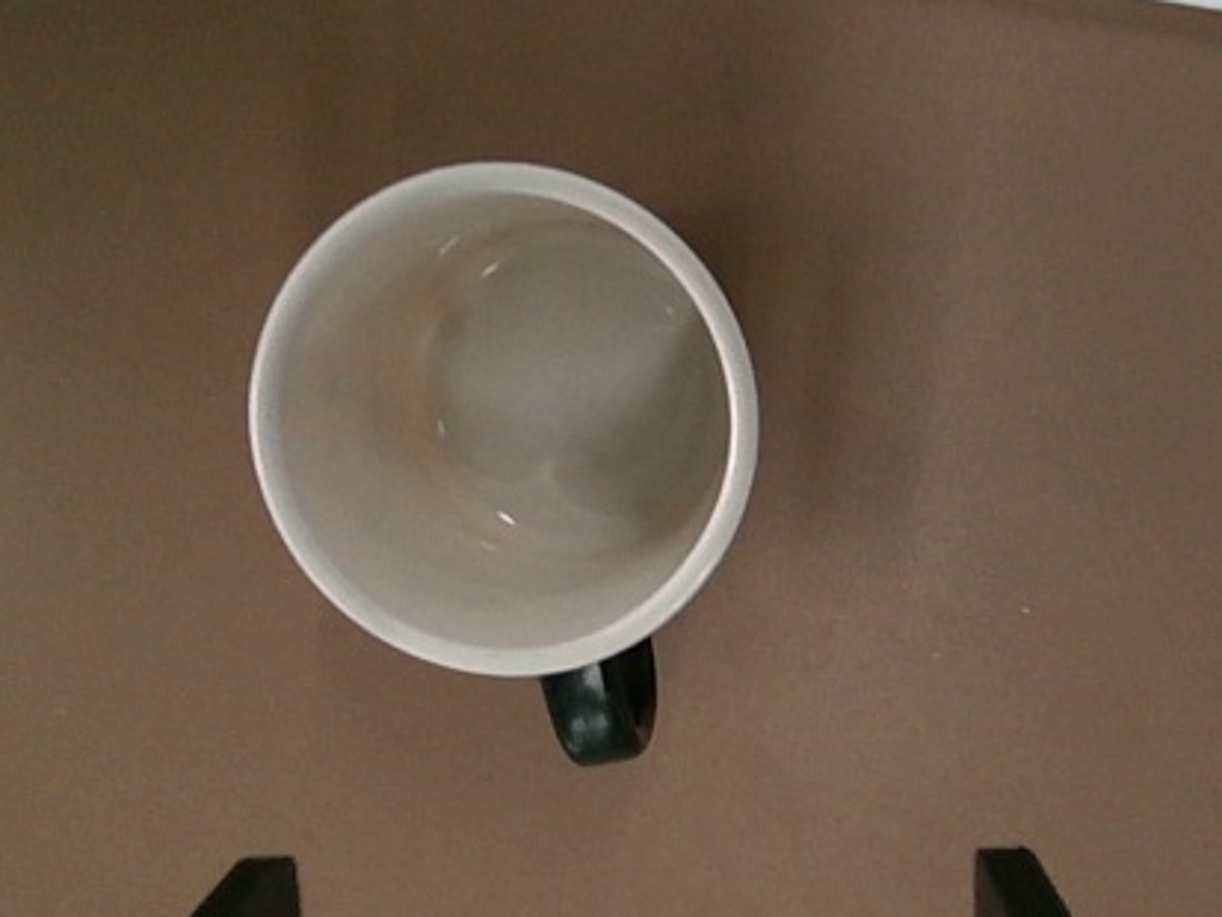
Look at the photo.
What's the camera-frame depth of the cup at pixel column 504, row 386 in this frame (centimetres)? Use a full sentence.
In camera coordinates, the cup at pixel column 504, row 386 has a depth of 29.5 centimetres.

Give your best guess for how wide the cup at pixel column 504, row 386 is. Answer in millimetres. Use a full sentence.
The cup at pixel column 504, row 386 has a width of 96 millimetres.

